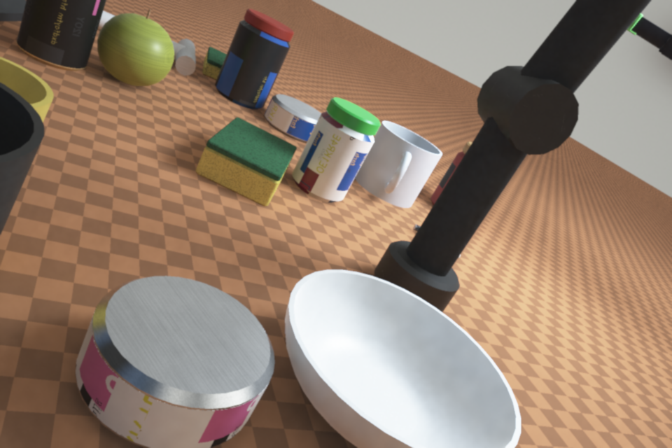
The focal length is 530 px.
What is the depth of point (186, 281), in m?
0.273
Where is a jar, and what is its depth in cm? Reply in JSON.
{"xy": [253, 60], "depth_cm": 70.1}
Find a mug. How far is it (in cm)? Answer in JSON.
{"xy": [390, 159], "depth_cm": 65.1}
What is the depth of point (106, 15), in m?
0.716
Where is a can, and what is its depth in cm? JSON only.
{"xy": [292, 117], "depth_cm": 69.9}
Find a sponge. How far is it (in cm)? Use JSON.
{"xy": [246, 160], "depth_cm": 46.7}
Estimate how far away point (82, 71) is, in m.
0.561
